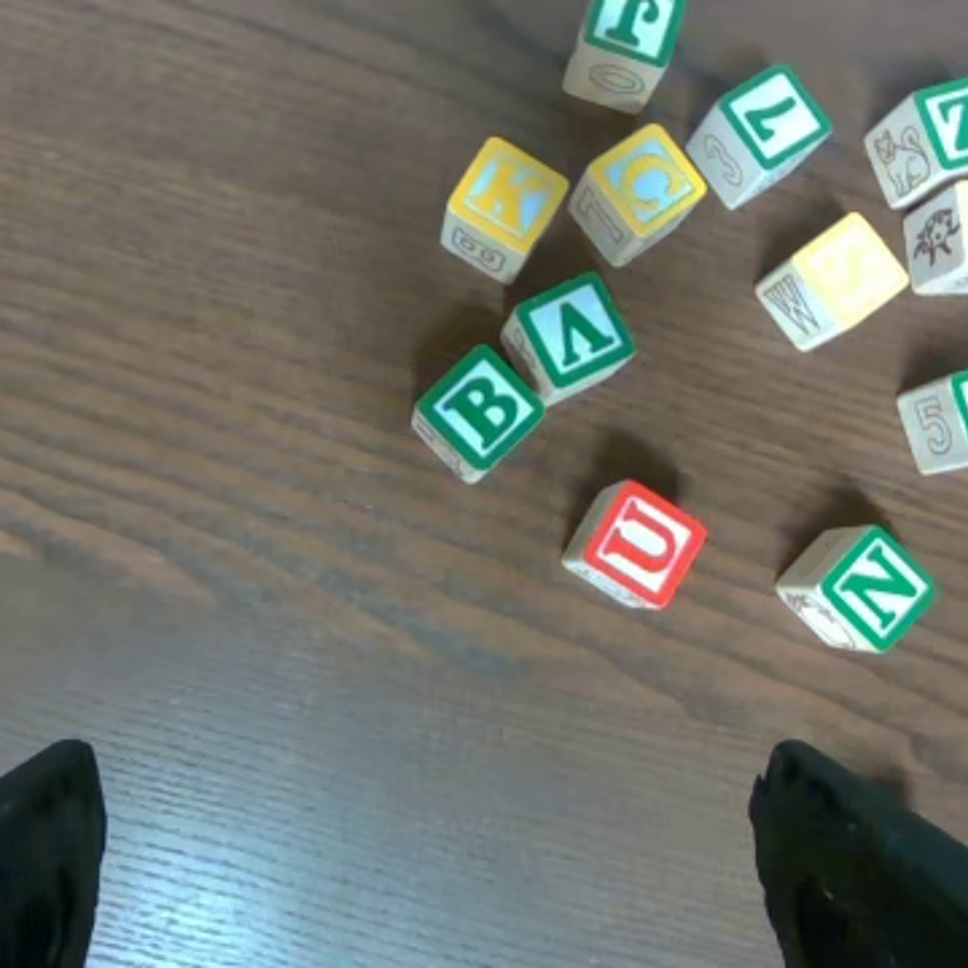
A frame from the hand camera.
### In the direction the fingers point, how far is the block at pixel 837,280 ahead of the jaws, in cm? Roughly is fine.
21

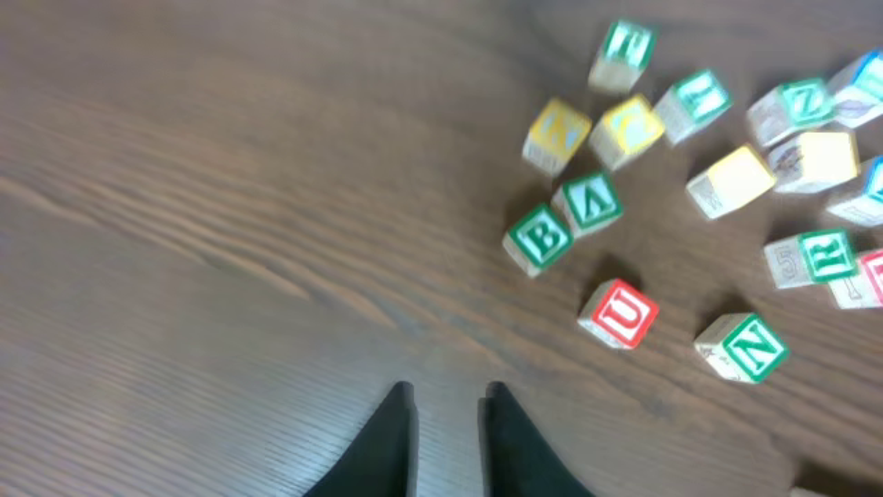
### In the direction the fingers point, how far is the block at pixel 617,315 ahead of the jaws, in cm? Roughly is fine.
15

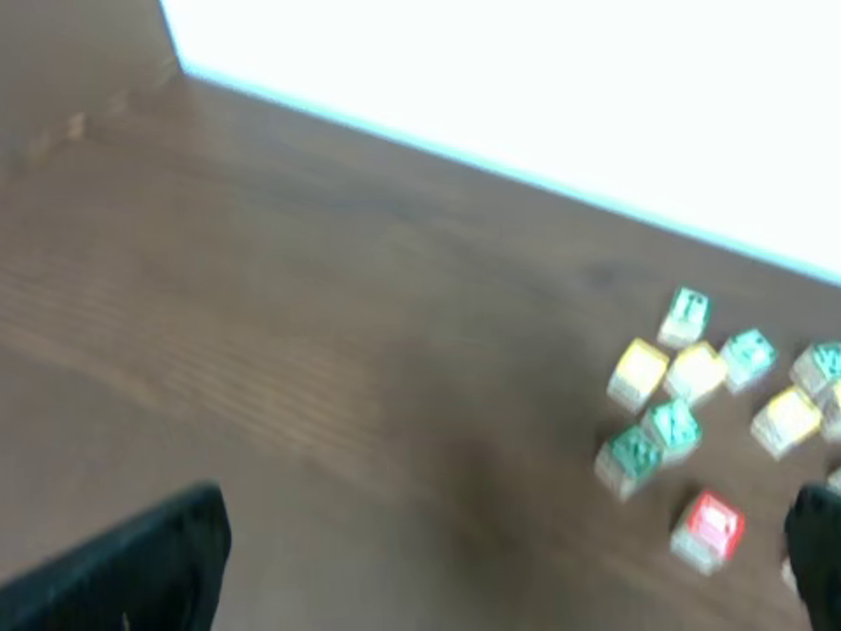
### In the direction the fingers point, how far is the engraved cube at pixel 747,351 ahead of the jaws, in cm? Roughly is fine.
31

